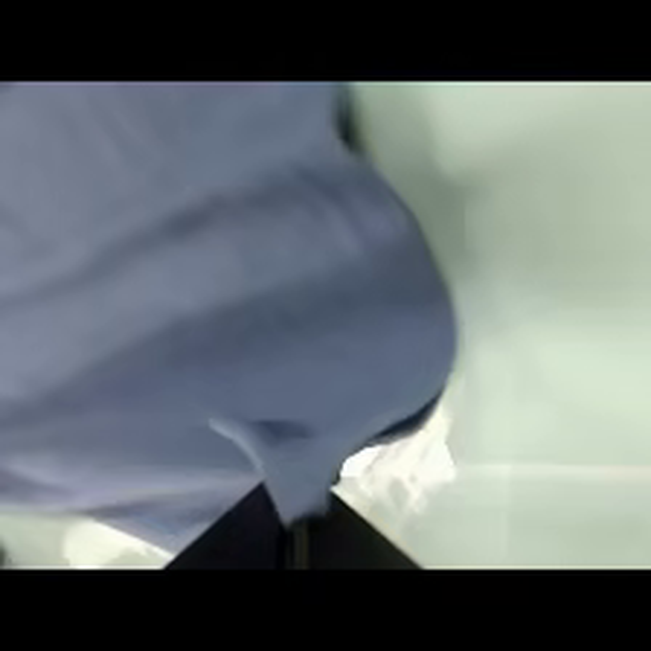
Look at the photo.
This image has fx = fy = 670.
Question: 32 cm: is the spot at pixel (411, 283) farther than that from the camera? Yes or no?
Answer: No

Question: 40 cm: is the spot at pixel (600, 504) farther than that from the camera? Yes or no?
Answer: No

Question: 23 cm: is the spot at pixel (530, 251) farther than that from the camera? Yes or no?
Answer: No

